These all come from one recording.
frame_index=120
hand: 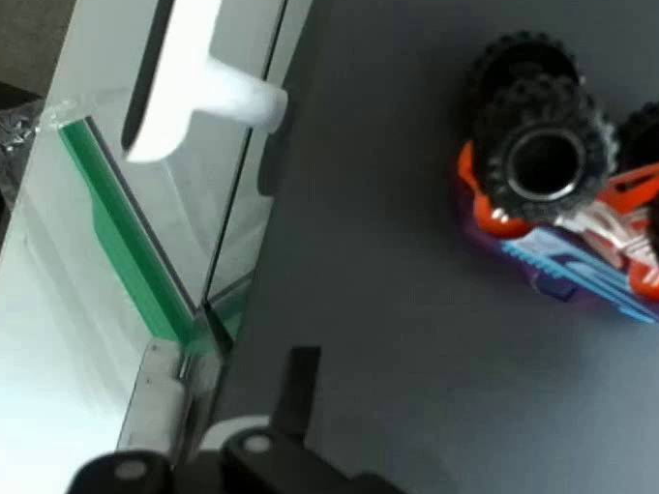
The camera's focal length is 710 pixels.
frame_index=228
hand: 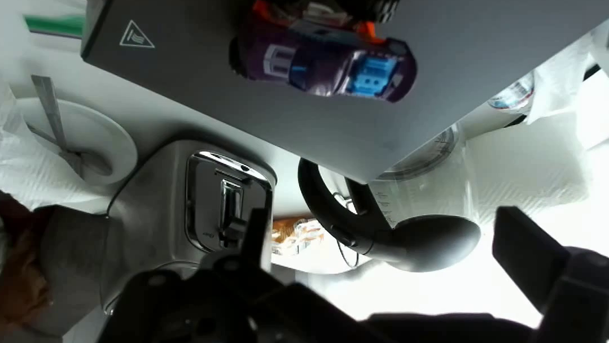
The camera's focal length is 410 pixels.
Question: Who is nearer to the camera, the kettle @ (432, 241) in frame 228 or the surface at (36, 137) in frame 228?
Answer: The kettle @ (432, 241) in frame 228 is closer.

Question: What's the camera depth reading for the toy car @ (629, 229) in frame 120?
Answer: Somewhere near 14.6 cm.

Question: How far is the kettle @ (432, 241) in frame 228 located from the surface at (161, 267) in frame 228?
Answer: Straight line: 29.4 cm.

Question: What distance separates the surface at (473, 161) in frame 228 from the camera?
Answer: I'd say 54.1 cm.

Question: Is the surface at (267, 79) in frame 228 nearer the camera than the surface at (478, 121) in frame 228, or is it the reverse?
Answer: The surface at (267, 79) in frame 228 is the nearer one.

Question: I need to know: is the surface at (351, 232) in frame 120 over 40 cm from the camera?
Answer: Nope

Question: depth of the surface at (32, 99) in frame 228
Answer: Looks like 47.7 cm.

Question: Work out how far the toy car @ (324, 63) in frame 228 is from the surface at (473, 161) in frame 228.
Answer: About 43.5 cm apart.

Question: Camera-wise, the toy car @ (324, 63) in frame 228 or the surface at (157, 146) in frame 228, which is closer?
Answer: The closer one is the toy car @ (324, 63) in frame 228.

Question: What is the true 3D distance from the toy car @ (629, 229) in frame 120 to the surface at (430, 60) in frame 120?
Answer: 6.5 cm

